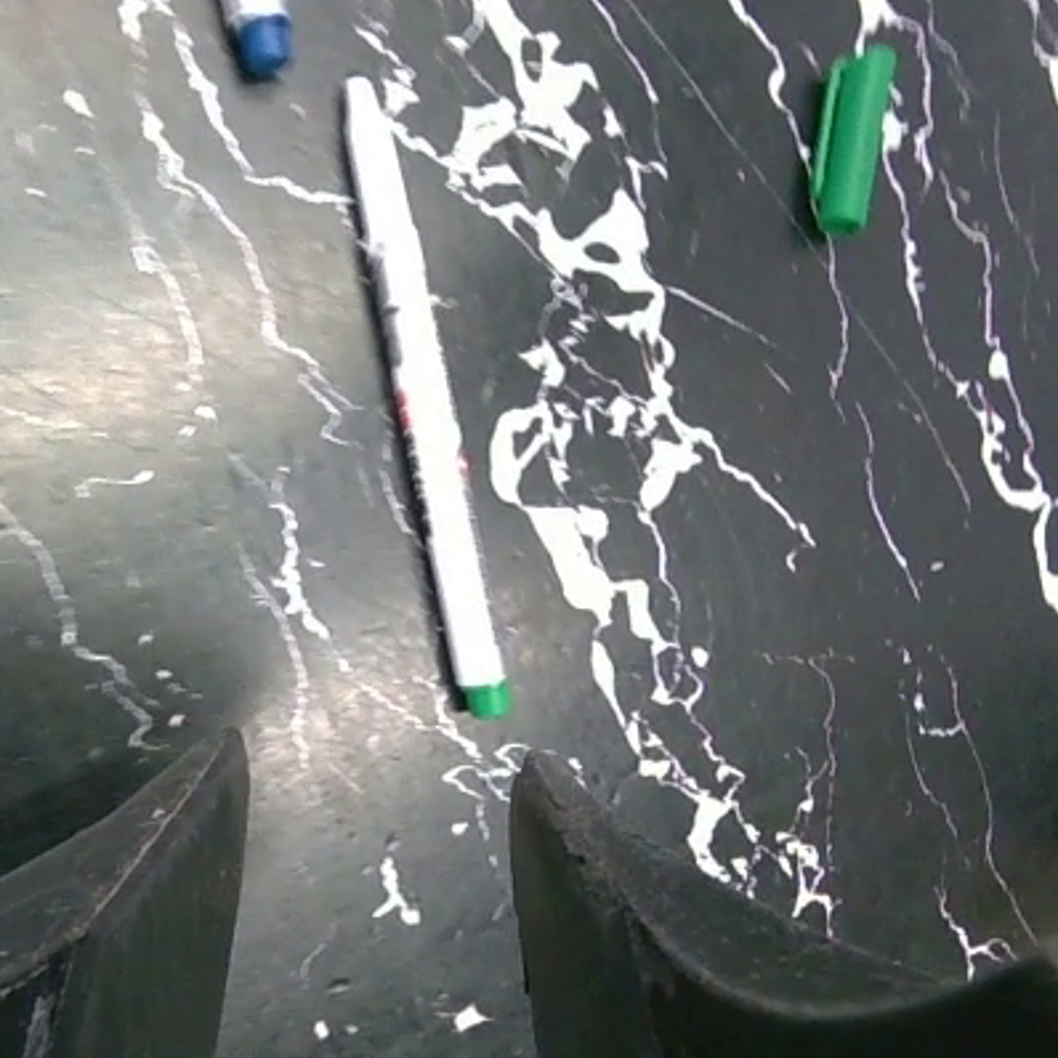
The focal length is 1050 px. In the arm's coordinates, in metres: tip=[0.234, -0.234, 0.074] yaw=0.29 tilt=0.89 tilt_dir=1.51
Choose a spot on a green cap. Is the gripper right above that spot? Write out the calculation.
Green cap: at (490, 703)
Going straight down, the gripper lands at: (253, 717)
Gap right in the image ≈ 0.049 m
Gap up in the image ≈ 0.002 m
Image right, in the arm's axes = (cos(yaw), sin(yaw)) = (cos(0.29), sin(0.29)) = (0.958, 0.286)
Image up, in the arm's axes = (-sin(yaw), cos(yaw)) = (-0.286, 0.958)
Move = gap right · image right + gap up · image up = 0.049 · (0.958, 0.286) + 0.002 · (-0.286, 0.958) = (0.046, 0.016) m
Goal = tip + move = (0.234, -0.234) + (0.046, 0.016) = (0.280, -0.218) m
Length of the move = √(0.046² + 0.016²) = 0.049 m
Lined up (within 0.02 m)? 0.049 ≥ 0.02, so no
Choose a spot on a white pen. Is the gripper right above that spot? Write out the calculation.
White pen: at (423, 402)
Going straight down, the gripper lands at: (253, 717)
Gap right in the image ≈ 0.032 m
Gap up in the image ≈ 0.062 m
Image right, in the arm's axes = (cos(yaw), sin(yaw)) = (cos(0.29), sin(0.29)) = (0.958, 0.286)
Image up, in the arm's axes = (-sin(yaw), cos(yaw)) = (-0.286, 0.958)
Move = gap right · image right + gap up · image up = 0.032 · (0.958, 0.286) + 0.062 · (-0.286, 0.958) = (0.013, 0.069) m
Goal = tip + move = (0.234, -0.234) + (0.013, 0.069) = (0.247, -0.165) m
Length of the move = √(0.013² + 0.069²) = 0.070 m
Lined up (within 0.02 m)? 0.070 ≥ 0.02, so no
